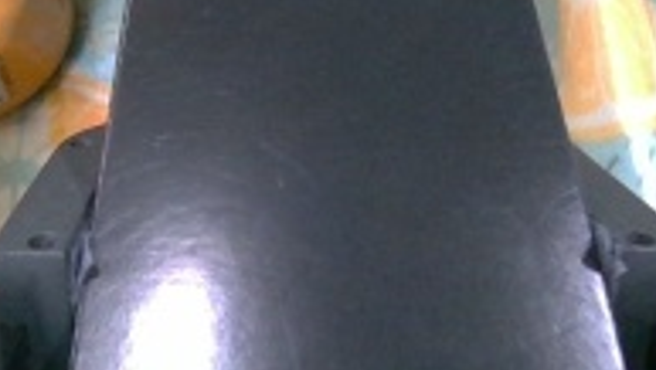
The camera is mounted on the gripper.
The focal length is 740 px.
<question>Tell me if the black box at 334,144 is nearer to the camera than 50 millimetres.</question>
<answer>no</answer>
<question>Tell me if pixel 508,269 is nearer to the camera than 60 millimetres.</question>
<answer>no</answer>
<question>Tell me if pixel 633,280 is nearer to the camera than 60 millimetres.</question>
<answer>no</answer>
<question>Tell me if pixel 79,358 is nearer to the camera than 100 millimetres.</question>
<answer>yes</answer>
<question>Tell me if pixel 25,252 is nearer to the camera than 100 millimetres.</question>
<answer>yes</answer>
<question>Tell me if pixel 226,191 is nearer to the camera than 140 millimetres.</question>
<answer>yes</answer>
